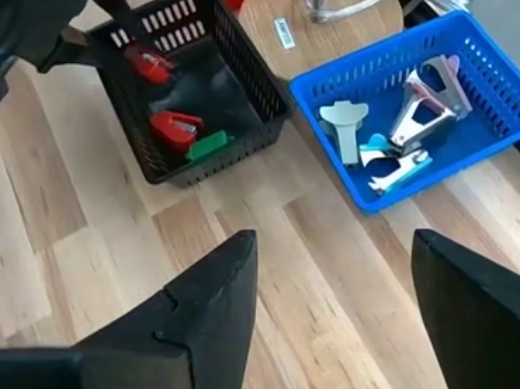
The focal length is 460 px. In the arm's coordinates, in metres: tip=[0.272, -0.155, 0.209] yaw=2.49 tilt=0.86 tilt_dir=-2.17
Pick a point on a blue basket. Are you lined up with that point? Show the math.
Blue basket: at (501, 100)
Where the gripper would land if lowered vertically: (334, 353)
Gap right in the picture ≈ 0.132 m
Gap up in the picture ≈ 0.173 m
Picture right, in the arm's axes = (cos(yaw), sin(yaw)) = (cos(2.49), sin(2.49)) = (-0.795, 0.606)
Picture up, in the arm's axes = (-sin(yaw), cos(yaw)) = (-0.606, -0.795)
Move = gap right × picture right + gap up × picture up = 0.132 × (-0.795, 0.606) + 0.173 × (-0.606, -0.795) = (-0.210, -0.058) m
Goal = tip + move = (0.272, -0.155) + (-0.210, -0.058) = (0.062, -0.213) m
Distance to move = √((-0.210)² + (-0.058)²) = 0.218 m
Lined up (within 0.02 m)? 0.218 ≥ 0.02, so no
